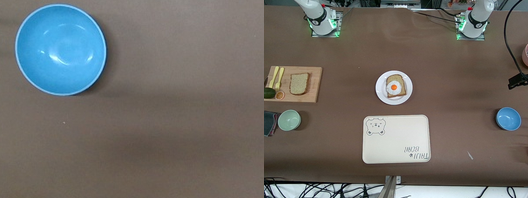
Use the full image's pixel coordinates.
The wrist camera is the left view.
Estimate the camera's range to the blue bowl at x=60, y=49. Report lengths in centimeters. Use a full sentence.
The blue bowl at x=60, y=49 lies at roughly 53.4 centimeters from the camera.
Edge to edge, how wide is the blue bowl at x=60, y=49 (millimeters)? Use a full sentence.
The width across the blue bowl at x=60, y=49 works out to 134 millimeters.
